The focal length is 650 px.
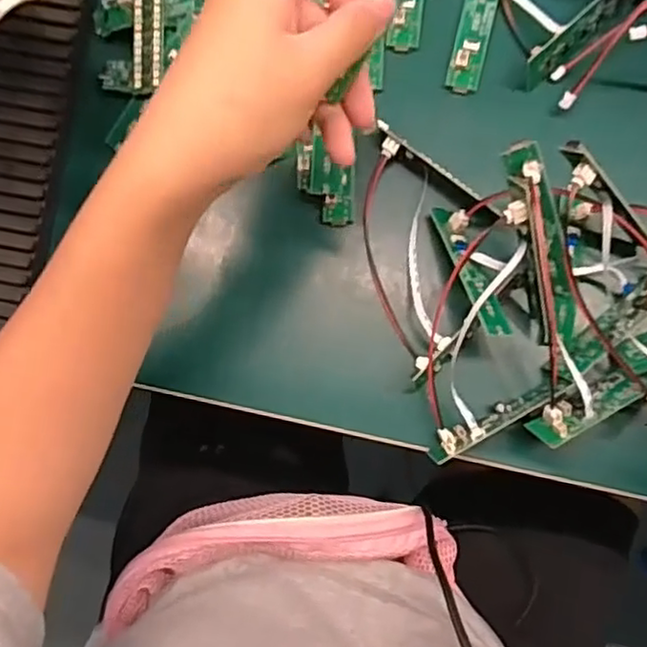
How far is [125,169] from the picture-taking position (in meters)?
0.253

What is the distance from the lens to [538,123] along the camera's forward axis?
396 millimetres

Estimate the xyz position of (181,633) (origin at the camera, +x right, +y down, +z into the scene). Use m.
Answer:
(-0.070, 0.153, 0.297)

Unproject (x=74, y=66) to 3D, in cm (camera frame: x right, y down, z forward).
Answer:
(-14.0, -13.9, 37.7)

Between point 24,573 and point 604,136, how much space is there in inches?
15.14

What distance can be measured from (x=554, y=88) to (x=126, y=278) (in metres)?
0.265

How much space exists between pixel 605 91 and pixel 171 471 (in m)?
0.412

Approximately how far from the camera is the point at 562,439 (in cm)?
33.2

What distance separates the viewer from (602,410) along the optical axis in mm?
341

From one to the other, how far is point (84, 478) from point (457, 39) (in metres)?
0.311

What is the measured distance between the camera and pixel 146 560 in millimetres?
402

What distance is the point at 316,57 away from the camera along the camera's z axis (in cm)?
26.0

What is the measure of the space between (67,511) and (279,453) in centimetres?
26.2

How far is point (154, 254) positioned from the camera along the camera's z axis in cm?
27.1

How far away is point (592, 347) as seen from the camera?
35.4cm

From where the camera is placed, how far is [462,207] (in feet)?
1.230

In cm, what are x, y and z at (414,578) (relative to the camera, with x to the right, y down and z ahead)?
(6.0, 17.2, 41.7)
